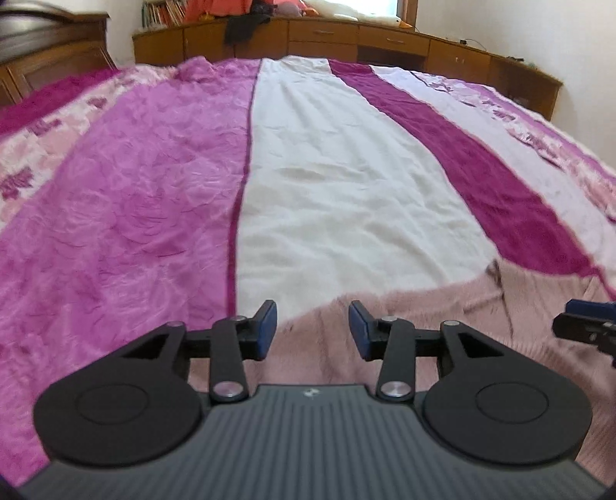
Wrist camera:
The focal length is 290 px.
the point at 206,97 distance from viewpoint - 64 cm
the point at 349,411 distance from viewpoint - 5 cm
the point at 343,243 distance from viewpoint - 28 cm
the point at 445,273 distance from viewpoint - 25 cm
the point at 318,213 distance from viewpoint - 30 cm
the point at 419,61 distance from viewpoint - 192 cm
